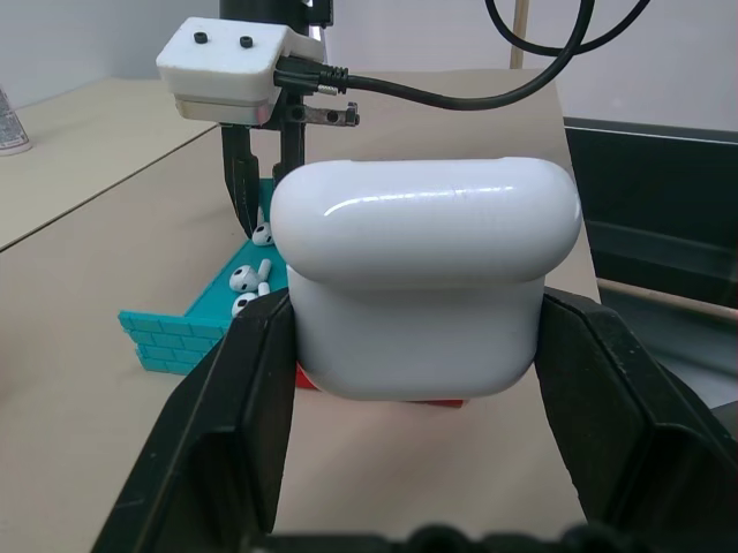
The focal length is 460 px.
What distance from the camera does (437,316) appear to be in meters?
0.085

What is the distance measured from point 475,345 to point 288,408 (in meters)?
0.037

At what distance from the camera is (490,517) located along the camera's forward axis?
0.435 ft

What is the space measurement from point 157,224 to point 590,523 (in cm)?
31.7

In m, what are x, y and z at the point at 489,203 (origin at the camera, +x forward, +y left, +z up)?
(0.070, -0.019, 0.012)

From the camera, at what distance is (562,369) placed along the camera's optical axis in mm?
80

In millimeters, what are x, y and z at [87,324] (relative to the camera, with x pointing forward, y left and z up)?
(226, 141, -22)

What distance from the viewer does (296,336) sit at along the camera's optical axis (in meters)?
0.091

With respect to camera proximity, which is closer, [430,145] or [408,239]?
[408,239]

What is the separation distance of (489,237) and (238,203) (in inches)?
8.38

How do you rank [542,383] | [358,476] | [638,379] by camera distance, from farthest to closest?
[358,476] > [542,383] > [638,379]

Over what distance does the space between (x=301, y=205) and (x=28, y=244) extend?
32.3 cm

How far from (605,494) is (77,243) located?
0.334 meters

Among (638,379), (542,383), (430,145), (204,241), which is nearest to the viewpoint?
(638,379)

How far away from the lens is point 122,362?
20.3 centimetres

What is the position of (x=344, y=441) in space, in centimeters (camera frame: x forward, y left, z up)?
(16.0, 0.8, -5.7)

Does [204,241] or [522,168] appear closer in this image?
[522,168]

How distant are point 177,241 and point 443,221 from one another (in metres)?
0.260

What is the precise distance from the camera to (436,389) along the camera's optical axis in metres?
0.089

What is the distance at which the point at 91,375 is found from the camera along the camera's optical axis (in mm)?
196

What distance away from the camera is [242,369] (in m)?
0.067

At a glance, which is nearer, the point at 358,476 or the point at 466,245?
the point at 466,245

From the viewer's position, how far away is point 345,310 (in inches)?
3.30
